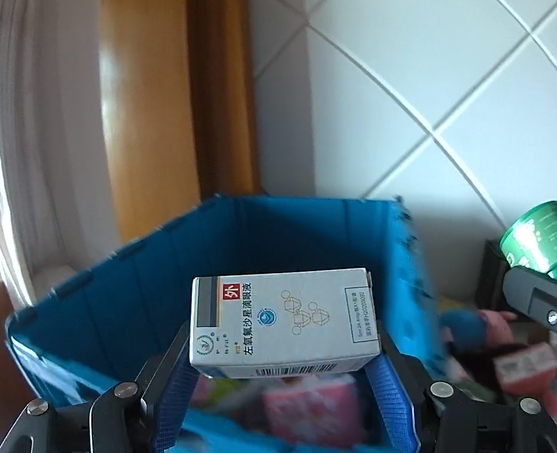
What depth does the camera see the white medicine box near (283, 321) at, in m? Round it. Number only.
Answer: 0.10
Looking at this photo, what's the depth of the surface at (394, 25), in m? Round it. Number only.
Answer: 0.63
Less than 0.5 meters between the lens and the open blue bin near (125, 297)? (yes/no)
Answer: yes
